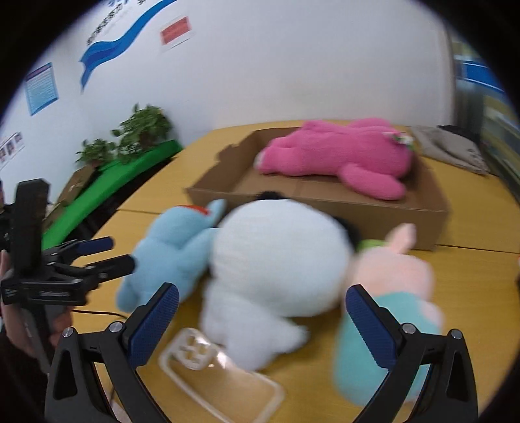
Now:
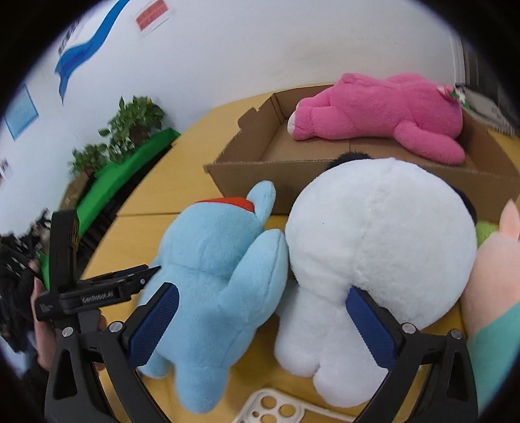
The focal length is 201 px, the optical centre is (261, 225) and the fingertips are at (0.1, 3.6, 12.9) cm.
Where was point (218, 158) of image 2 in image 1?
[195, 184]
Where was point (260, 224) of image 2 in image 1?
[208, 227]
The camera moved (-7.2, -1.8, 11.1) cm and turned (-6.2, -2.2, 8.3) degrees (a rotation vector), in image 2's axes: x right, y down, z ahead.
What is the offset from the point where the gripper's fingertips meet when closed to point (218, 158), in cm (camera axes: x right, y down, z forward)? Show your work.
Same point in image 1: (195, 184)
Lens distortion: too large to triangulate
Depth by eye ~ 26.6 cm
Right of the camera ~ -6.0 cm
Down from the camera ~ -9.4 cm
From the fingertips = (right, down, depth) - fingertips = (-6.0, -9.4, 26.6) - (0.1, 3.6, 12.9) = (-6.1, -13.0, 13.7) cm
Would closing now pinch that exact spot? no
